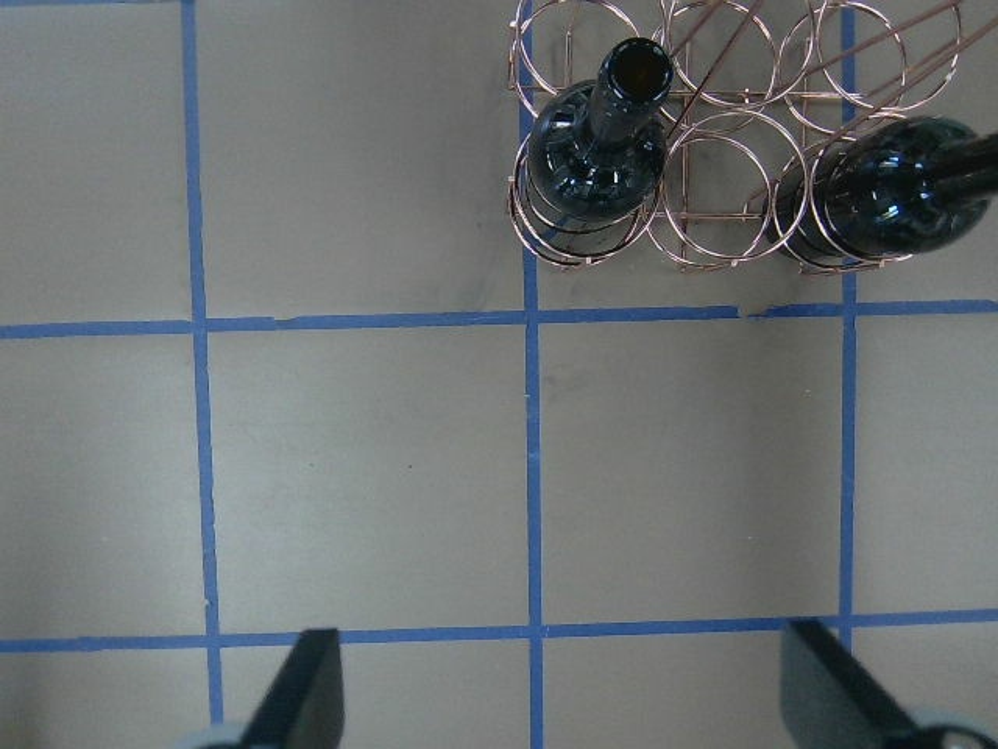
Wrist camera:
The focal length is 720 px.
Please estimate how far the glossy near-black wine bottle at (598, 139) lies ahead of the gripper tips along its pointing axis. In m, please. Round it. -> I'd say 0.18 meters.
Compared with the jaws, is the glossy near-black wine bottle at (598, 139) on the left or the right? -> Looks like right.
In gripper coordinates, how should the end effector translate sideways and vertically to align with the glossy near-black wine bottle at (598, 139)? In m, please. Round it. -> It's 0.03 meters right and 0.15 meters up in the gripper's frame.
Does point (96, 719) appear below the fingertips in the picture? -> Yes.
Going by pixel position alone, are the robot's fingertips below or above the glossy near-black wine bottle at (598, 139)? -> The robot's fingertips appear below the glossy near-black wine bottle at (598, 139) in the 2D image.
